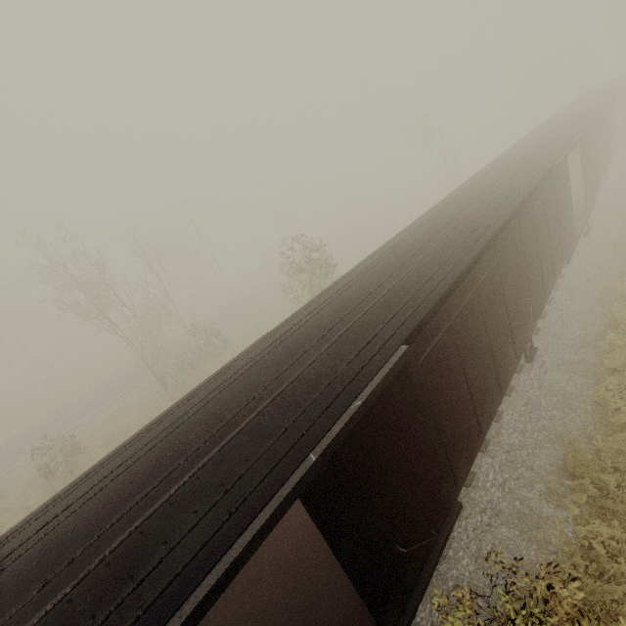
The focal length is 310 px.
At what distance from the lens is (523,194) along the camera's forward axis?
8648 millimetres

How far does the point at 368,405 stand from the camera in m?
3.91

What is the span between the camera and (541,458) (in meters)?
7.24

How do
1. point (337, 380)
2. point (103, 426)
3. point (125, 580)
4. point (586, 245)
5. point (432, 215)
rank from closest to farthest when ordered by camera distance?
point (125, 580) < point (337, 380) < point (432, 215) < point (586, 245) < point (103, 426)

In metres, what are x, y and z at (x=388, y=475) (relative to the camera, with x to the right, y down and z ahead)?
(1.08, 2.31, 4.45)

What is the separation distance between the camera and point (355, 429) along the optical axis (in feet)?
13.0

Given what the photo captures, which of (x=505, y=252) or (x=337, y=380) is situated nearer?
(x=337, y=380)

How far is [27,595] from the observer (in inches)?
115

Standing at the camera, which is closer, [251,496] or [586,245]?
[251,496]

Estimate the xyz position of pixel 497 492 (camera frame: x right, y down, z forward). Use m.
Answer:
(4.09, 3.98, 6.94)

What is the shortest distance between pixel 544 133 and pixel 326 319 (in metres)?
17.2

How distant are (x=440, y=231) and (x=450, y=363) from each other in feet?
12.5

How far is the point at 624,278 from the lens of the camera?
1126cm

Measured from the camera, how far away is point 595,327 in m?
10.2

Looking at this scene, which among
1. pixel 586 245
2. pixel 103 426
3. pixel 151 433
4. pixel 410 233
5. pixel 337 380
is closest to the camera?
pixel 337 380

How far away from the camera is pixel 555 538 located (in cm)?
599

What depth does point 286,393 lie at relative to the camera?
4.34 m

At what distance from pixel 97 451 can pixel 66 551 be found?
53.8 feet

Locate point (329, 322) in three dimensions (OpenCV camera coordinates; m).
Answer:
(0.29, 0.17, 5.71)

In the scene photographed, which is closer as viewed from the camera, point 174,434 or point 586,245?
point 174,434

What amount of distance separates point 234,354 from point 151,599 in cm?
1885

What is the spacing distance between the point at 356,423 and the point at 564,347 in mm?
9584
